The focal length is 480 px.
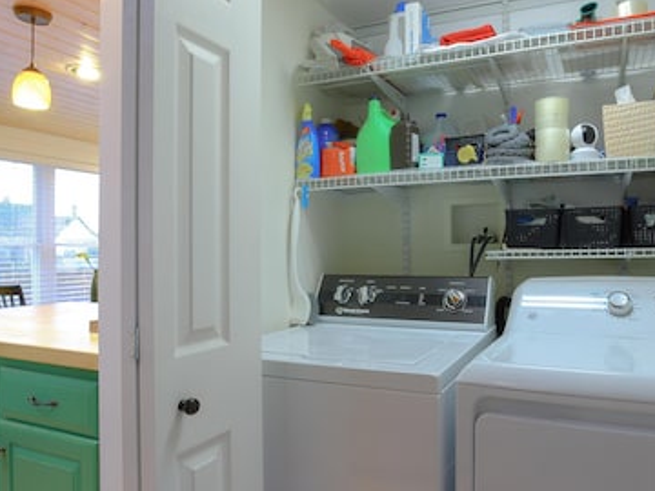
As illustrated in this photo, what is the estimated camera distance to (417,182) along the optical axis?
1.84 meters

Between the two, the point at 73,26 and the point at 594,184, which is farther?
the point at 73,26

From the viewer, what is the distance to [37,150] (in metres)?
4.63

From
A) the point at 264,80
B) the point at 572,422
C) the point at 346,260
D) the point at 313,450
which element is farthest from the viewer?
the point at 346,260

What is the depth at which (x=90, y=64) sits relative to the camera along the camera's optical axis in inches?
115

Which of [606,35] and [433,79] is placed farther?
[433,79]

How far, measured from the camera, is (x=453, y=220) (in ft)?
7.08

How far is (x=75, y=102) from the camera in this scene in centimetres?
377

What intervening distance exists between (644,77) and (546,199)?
61 cm

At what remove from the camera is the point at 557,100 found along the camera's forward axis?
1.60m

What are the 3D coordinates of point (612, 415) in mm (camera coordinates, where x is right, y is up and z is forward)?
(652, -388, 999)

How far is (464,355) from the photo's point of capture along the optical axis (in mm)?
1390

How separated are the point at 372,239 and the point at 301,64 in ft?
2.78

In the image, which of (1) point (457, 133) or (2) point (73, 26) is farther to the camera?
(2) point (73, 26)

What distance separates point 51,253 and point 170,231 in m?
4.51

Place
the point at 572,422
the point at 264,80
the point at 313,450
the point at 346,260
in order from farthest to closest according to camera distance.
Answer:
the point at 346,260 > the point at 264,80 > the point at 313,450 > the point at 572,422

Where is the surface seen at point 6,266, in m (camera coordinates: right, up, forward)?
(-2.66, -0.18, 4.57)

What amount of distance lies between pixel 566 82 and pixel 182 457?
1938mm

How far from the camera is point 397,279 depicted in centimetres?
193

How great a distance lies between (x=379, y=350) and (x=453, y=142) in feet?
2.88

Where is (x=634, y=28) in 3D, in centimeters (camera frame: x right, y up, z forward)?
(99, 70, 142)

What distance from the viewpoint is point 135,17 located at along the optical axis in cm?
101

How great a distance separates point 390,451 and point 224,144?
2.83 ft
